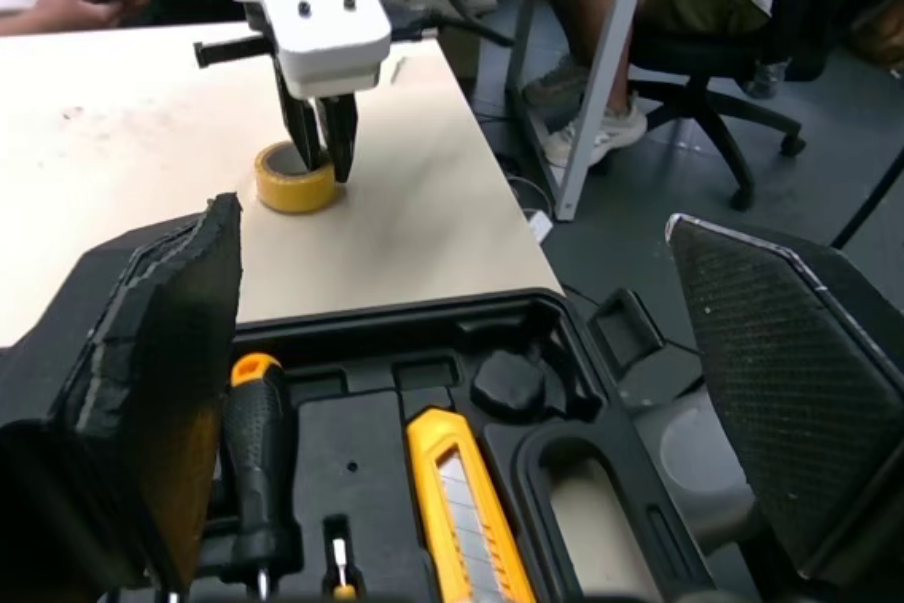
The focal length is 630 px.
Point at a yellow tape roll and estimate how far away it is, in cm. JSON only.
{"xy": [290, 188], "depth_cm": 36.8}
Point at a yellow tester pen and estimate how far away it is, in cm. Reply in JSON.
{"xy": [470, 540], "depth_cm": 21.5}
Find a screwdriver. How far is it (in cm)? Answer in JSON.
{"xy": [261, 424], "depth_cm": 24.0}
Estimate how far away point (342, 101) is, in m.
0.35
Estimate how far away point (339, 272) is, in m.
0.34
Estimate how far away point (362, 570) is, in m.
0.20
